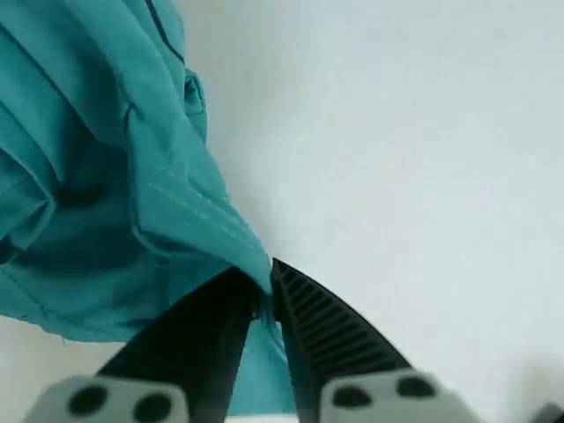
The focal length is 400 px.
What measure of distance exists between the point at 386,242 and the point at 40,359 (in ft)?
0.568

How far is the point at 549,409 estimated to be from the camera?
0.717 ft

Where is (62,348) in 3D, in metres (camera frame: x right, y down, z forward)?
(-0.106, 0.064, 0.185)

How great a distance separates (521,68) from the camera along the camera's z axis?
0.194 m

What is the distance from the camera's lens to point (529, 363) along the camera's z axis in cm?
21.4

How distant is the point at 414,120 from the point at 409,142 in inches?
0.42

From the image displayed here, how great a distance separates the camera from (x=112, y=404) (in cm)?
7.0

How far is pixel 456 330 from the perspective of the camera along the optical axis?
208mm

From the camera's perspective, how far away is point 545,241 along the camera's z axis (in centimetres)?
20.8

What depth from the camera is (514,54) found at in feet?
0.633

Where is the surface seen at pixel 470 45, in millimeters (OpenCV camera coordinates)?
(85, -79, 190)

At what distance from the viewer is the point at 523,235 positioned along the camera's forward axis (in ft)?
0.676

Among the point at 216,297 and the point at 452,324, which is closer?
the point at 216,297

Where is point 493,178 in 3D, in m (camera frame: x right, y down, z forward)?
(0.102, -0.017, 0.201)

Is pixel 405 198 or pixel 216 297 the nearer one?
pixel 216 297

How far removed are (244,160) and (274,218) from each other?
0.102ft

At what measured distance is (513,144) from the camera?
19.9cm

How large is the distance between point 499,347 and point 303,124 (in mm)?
156

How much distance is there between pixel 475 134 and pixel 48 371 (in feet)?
0.765
